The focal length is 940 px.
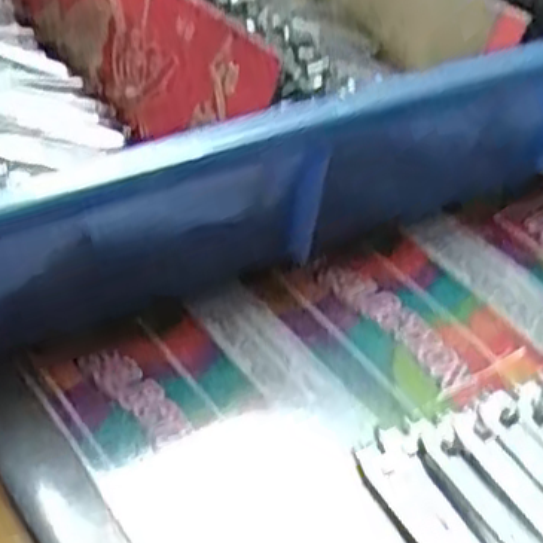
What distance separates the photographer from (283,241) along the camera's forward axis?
387 mm

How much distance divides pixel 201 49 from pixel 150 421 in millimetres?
160

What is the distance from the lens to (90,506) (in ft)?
0.97

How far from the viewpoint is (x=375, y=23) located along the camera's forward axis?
0.47 meters

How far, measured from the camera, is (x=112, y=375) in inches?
13.59

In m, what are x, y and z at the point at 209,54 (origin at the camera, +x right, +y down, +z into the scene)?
(-0.027, -0.087, 0.400)

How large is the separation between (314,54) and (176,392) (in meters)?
0.15

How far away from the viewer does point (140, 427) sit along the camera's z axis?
32.8cm

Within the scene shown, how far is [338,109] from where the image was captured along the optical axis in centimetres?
35.4

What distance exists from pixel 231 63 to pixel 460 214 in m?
0.13

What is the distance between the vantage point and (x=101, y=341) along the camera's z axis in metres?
0.36

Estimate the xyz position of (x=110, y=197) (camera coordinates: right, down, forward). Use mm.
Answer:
(-53, -24, 314)

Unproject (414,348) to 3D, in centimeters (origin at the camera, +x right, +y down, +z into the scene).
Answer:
(5.5, 3.1, 37.9)

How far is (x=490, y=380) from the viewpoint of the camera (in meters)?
0.37

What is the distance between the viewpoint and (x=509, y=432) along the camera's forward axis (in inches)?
13.18

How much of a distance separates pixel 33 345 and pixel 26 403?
3.0 cm

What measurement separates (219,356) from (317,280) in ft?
0.21
